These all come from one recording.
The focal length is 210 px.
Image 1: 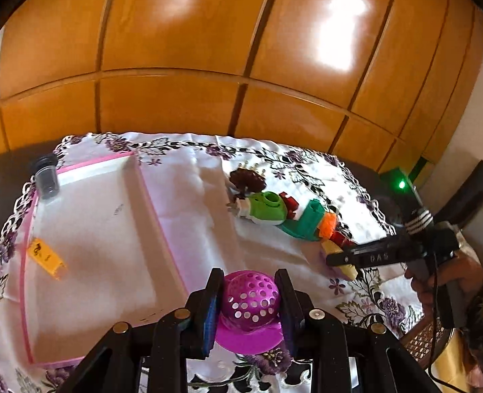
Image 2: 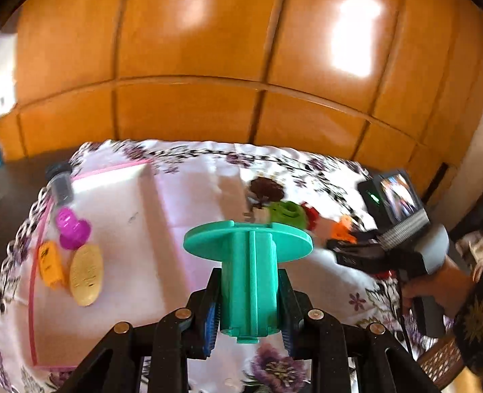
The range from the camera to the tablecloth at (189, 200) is 32 cm.
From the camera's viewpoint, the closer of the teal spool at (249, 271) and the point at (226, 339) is the teal spool at (249, 271).
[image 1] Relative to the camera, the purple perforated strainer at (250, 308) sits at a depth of 8 cm.
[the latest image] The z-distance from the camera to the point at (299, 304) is 8 cm.
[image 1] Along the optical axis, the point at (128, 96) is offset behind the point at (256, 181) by 9 cm.
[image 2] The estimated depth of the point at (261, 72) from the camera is 46 cm.
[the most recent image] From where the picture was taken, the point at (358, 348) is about 5 cm away.
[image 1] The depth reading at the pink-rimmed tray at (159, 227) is 25 cm.
